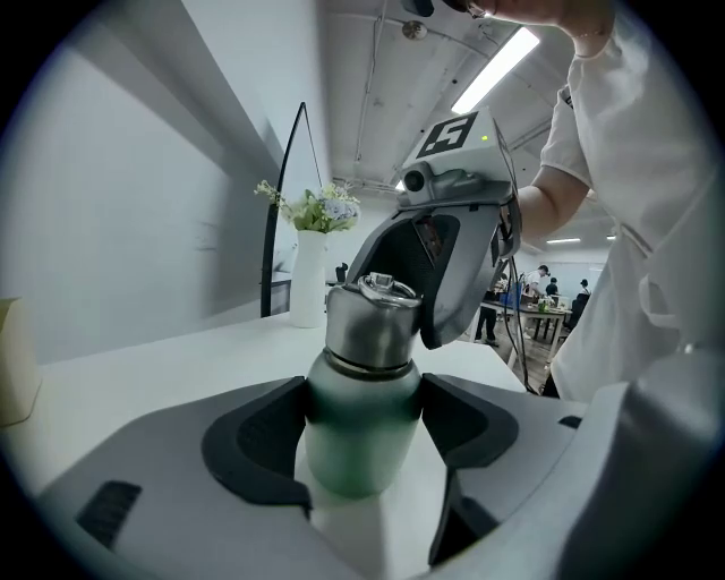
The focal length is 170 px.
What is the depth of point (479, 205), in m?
0.096
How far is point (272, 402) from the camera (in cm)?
6.1
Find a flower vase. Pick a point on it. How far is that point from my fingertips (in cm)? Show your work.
Where the fingertips would meet: at (374, 369), depth ≈ 11.0 cm
Flower vase: at (308, 278), depth ≈ 41.3 cm
Ahead = object depth - fingertip depth = 41.3 - 11.0 = 30.3 cm
Right of the fingertips ≈ -14.3 cm
Down from the fingertips ≈ -8.5 cm
Total distance = sqrt(ahead^2 + right^2 + down^2) = sqrt(30.3^2 + (-14.3)^2 + (-8.5)^2) = 34.6 cm
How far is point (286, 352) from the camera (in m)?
0.281
